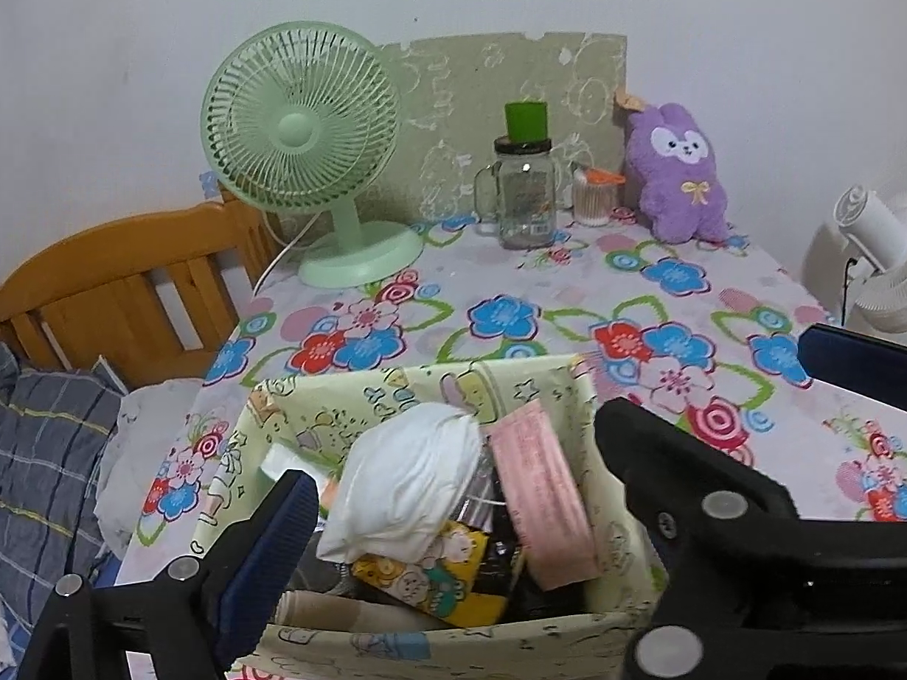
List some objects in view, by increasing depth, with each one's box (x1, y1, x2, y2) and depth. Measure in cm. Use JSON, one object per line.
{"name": "yellow cartoon packet", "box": [351, 519, 523, 628], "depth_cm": 19.3}
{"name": "white cloth", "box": [318, 402, 482, 564], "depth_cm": 19.6}
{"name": "pink packet", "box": [489, 400, 600, 591], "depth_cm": 20.6}
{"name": "green desk fan", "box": [201, 21, 423, 288], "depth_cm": 36.7}
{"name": "white cloth", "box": [94, 379, 201, 559], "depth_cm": 48.4}
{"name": "glass mason jar", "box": [474, 136, 557, 250], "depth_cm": 52.8}
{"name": "purple plush toy", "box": [627, 104, 729, 244], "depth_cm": 53.6}
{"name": "cotton swab container", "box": [572, 167, 625, 227], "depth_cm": 58.6}

